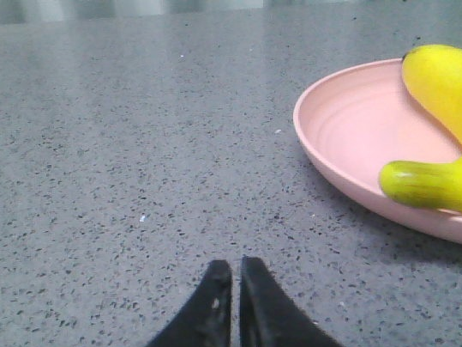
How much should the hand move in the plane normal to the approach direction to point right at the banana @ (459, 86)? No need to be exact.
Right: 128 millimetres / up: 42 millimetres.
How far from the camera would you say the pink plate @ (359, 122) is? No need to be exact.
289 millimetres.
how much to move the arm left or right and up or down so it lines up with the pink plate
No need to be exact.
Right: 89 millimetres / up: 13 millimetres.
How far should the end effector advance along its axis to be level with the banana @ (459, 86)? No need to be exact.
145 millimetres.
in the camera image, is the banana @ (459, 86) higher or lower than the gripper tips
Higher.
